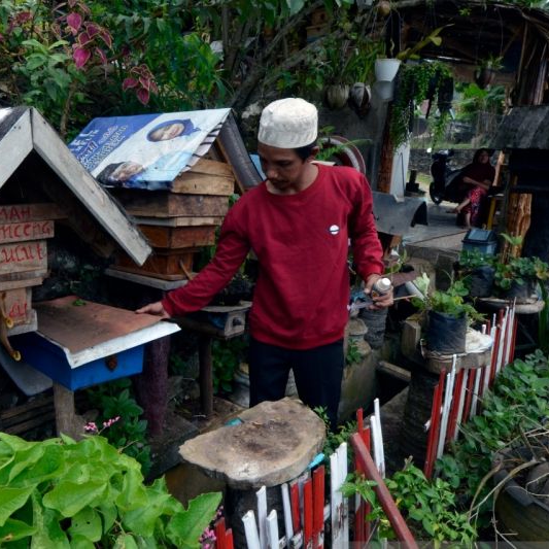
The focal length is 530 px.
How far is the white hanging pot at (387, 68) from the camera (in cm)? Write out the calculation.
Endpoints: (374, 64), (400, 64)
Actual size: about 33.7 cm
Size in pixels = 400 - 374 = 26 px
Distance from the camera = focal length * actual size / size in pixels = 530 * 33.7 / 26 = 687.0 cm
